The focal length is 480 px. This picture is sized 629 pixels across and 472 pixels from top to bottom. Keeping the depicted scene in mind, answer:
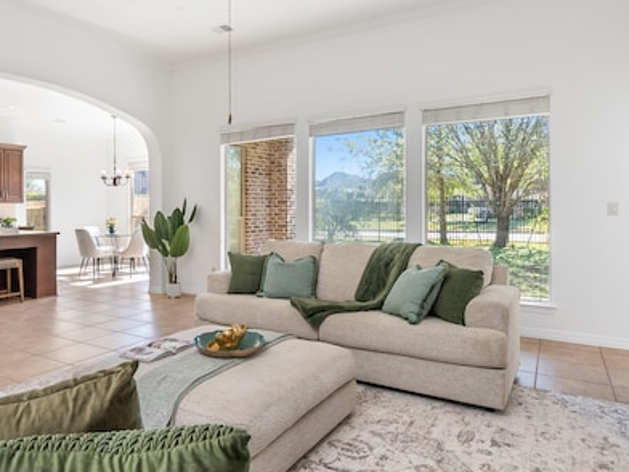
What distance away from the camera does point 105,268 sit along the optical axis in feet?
31.1

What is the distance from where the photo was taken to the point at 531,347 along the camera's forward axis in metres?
4.56

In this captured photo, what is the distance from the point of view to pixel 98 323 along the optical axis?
16.2 ft

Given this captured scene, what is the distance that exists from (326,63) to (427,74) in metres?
1.18

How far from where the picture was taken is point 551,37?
15.2 feet

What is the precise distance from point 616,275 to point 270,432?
3.75 metres

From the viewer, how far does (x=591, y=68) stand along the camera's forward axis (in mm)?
4539

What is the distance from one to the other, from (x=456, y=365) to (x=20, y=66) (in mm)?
4695

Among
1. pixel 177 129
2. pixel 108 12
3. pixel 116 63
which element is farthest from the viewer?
pixel 177 129

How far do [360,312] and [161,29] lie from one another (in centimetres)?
390

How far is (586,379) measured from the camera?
377 centimetres

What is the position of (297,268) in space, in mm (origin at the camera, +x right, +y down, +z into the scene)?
(-165, 271, 4161)

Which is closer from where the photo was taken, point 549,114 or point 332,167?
point 549,114

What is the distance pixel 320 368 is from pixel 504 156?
3.36 meters

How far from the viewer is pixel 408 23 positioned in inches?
203

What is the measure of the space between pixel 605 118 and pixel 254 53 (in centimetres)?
380

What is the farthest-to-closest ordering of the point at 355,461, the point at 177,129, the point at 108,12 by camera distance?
the point at 177,129
the point at 108,12
the point at 355,461

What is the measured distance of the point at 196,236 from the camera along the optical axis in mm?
6520

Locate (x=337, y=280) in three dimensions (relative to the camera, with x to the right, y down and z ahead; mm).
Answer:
(169, 358, 4141)

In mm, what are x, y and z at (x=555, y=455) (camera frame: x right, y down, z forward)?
(1156, 1064, 2652)

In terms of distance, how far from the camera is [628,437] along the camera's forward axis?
2.88 m

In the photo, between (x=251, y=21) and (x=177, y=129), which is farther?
(x=177, y=129)

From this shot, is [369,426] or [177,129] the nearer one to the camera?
[369,426]
